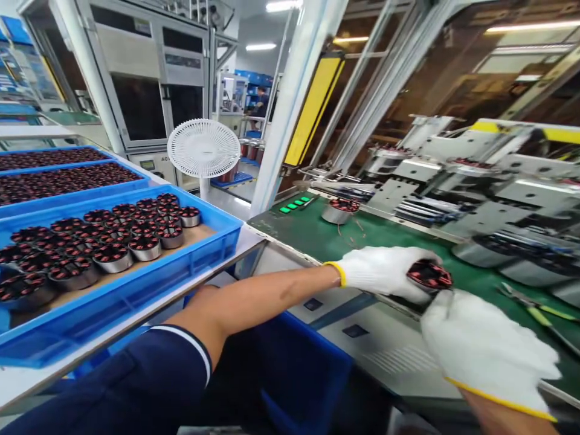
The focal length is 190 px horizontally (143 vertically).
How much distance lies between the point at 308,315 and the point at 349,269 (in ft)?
2.352

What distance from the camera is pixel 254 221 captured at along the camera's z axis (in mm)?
421

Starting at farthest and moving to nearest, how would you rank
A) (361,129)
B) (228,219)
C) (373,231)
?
(361,129) → (373,231) → (228,219)

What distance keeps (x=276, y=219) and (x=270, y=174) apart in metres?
0.195

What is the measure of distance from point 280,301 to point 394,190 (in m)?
0.400

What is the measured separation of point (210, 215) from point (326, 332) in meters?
0.826

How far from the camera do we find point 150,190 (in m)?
0.498

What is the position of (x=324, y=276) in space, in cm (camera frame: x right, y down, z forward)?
(4.4, 11.2, 30.0)

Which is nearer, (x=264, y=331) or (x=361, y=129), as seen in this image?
(x=264, y=331)

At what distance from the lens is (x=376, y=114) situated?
1.007m

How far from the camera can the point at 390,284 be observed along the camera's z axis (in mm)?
310

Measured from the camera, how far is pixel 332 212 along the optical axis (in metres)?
0.490

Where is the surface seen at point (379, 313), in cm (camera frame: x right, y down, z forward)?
(25.7, 39.1, 68.5)

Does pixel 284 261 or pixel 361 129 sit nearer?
pixel 284 261

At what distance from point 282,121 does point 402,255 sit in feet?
1.383

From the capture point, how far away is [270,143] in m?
0.500

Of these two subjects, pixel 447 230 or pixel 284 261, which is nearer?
pixel 447 230

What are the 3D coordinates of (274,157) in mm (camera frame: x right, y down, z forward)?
(-45, -213, 510)

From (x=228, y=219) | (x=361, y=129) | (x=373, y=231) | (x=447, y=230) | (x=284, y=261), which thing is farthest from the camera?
(x=361, y=129)

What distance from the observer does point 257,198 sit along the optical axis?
2.068ft

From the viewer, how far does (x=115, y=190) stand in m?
0.600

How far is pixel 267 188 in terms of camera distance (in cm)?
57.5

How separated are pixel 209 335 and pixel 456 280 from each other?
0.512 meters
